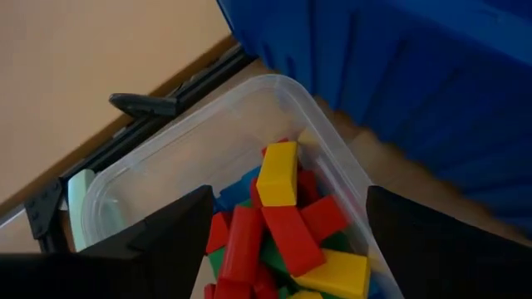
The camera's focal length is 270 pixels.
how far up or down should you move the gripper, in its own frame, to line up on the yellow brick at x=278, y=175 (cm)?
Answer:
4 cm down
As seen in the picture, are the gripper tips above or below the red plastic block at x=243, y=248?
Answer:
above
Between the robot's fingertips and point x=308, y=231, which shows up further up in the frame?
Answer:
the robot's fingertips
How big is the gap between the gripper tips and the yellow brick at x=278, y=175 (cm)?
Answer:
11 cm
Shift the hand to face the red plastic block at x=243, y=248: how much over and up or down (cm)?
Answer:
3 cm left, 10 cm down
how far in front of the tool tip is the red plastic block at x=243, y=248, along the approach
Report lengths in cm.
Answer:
9 cm
